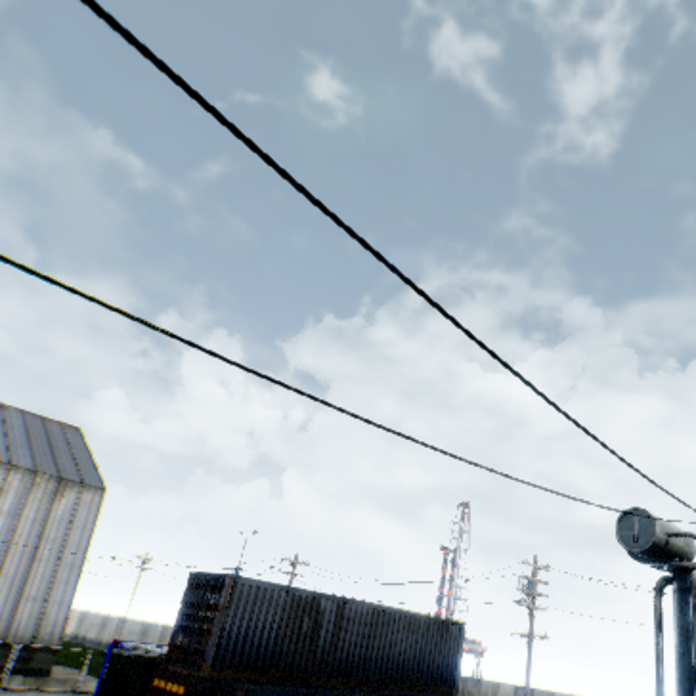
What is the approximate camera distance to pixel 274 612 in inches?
858

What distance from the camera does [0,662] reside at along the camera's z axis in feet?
121

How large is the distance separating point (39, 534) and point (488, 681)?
2826cm

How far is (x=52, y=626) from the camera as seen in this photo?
38921mm

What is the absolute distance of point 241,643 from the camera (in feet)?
68.4

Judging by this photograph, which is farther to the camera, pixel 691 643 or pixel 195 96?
pixel 691 643

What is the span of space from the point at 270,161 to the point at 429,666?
90.6 feet

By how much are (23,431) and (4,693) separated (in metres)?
19.3

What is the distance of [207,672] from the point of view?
19.9 metres

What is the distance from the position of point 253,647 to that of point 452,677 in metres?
10.1

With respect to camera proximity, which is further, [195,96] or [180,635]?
[180,635]

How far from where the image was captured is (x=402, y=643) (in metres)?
24.9

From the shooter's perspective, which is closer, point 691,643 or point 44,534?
point 691,643

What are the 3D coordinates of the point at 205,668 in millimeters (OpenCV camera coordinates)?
(-4161, 9937, 19913)

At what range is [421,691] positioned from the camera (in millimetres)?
24915

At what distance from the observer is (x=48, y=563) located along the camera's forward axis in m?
40.2

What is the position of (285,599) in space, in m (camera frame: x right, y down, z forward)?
(-1.94, 8.87, 22.15)

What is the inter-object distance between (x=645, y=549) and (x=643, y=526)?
41 centimetres

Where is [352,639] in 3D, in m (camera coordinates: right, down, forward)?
(0.41, 11.08, 23.45)

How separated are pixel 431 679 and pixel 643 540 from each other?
18500 millimetres

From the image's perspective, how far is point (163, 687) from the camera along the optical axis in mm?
20730

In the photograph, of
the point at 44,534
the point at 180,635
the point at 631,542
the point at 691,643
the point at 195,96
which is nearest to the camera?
the point at 195,96

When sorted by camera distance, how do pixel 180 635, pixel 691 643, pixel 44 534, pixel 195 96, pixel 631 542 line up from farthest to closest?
pixel 44 534
pixel 180 635
pixel 631 542
pixel 691 643
pixel 195 96
